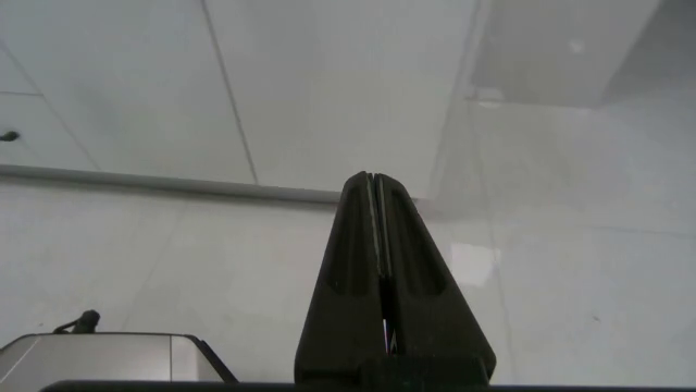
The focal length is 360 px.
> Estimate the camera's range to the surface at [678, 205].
approx. 91.0 centimeters
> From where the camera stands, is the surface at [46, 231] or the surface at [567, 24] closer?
the surface at [46, 231]
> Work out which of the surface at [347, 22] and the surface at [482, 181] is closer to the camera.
the surface at [347, 22]
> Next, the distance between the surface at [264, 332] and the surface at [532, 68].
approx. 113.3 centimeters
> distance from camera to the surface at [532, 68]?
approx. 116.0 centimeters
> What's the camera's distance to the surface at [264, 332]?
approx. 71.4 centimeters
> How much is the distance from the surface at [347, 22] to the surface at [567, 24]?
approx. 86.7 centimeters
